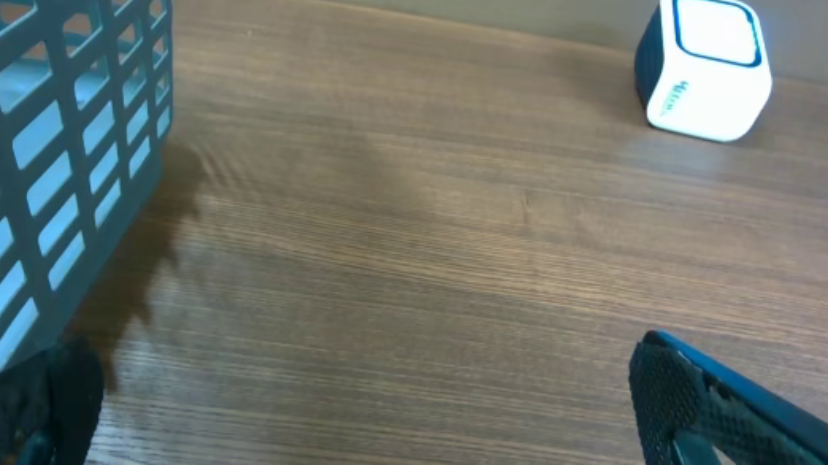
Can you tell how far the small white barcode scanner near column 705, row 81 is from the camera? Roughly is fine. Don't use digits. forty-two centimetres
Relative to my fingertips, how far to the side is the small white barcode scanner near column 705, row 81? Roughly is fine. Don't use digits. twenty-eight centimetres to the right
